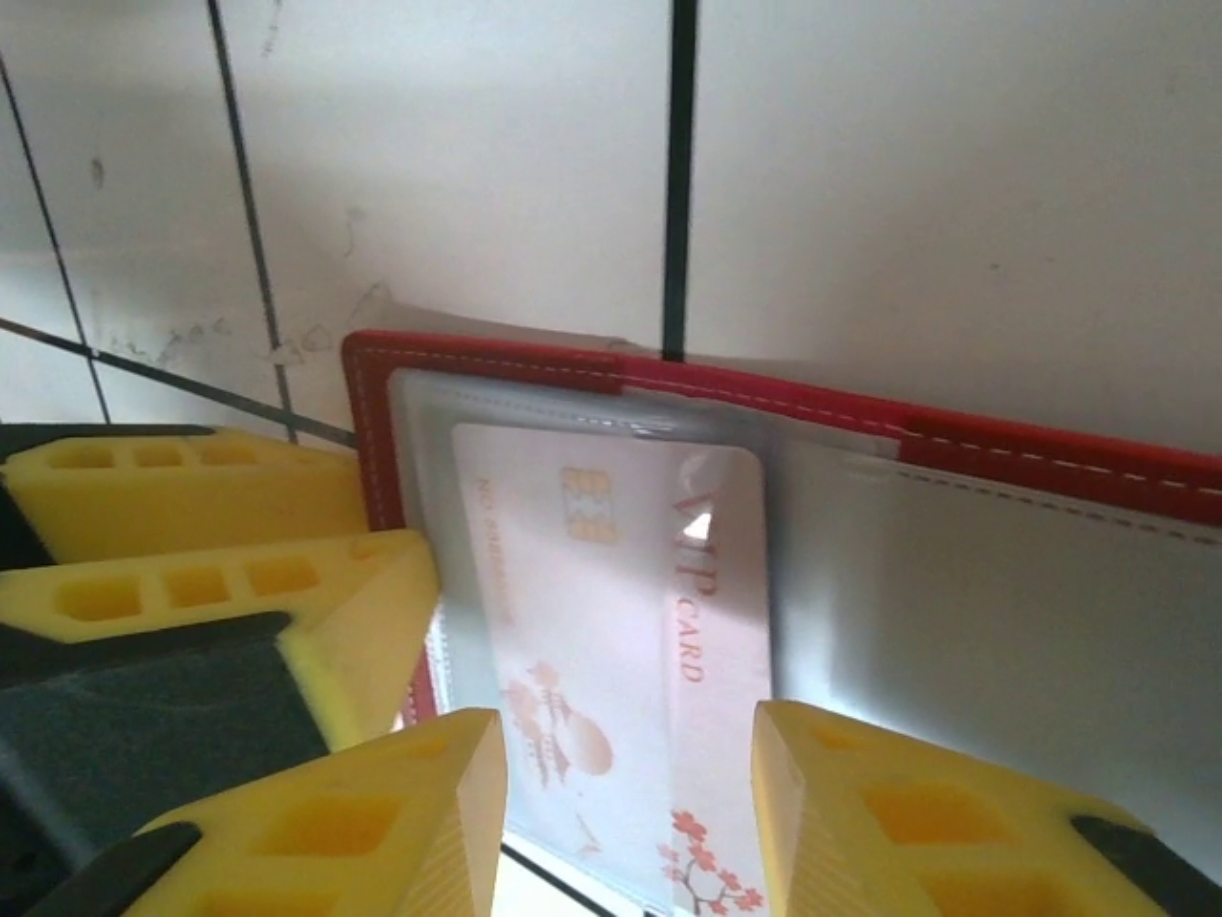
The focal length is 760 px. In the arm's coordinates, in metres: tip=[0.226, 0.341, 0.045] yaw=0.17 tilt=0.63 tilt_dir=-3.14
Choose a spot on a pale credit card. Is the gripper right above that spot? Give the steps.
Pale credit card: at (621, 612)
Spot straight below the gripper: (719, 651)
Error right in the image: about -0.017 m
Error up in the image: about 0.001 m
Image right, in the arm's axes = (cos(yaw), sin(yaw)) = (cos(0.17), sin(0.17)) = (0.986, 0.169)
Image up, in the arm's axes = (-sin(yaw), cos(yaw)) = (-0.169, 0.986)
Move = error right * image right + error up * image up = -0.017 * (0.986, 0.169) + 0.001 * (-0.169, 0.986) = (-0.017, -0.002) m
New position = tip + move = (0.226, 0.341) + (-0.017, -0.002) = (0.209, 0.339) m
Length of the move = sqrt((-0.017)^2 + (-0.002)^2) = 0.017 m
Lined up (within 0.02 m)? 0.017 < 0.02, so yes
